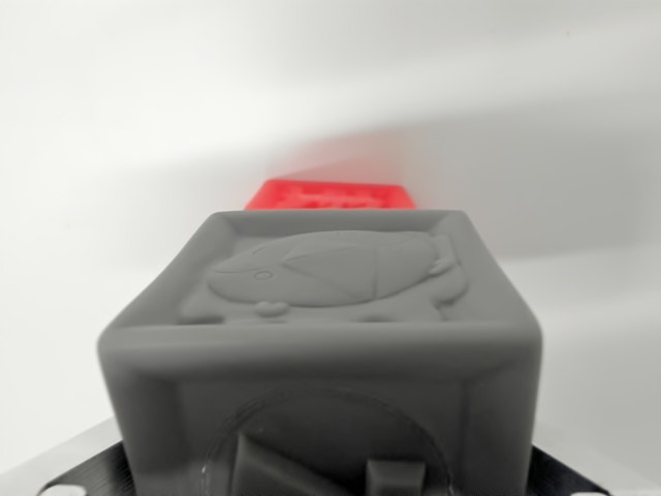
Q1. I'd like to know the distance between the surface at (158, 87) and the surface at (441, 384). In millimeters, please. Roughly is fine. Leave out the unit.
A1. 163

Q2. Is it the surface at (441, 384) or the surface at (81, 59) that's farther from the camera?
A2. surface at (81, 59)

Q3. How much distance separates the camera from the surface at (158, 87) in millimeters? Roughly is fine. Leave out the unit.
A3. 191

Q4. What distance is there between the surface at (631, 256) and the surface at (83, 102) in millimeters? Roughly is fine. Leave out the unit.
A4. 218

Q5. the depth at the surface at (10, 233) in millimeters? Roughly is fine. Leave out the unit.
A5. 208

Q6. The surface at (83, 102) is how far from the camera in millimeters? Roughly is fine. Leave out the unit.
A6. 193

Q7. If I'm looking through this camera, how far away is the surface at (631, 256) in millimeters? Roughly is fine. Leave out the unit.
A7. 208

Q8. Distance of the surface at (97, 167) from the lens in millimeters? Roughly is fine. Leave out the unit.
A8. 200

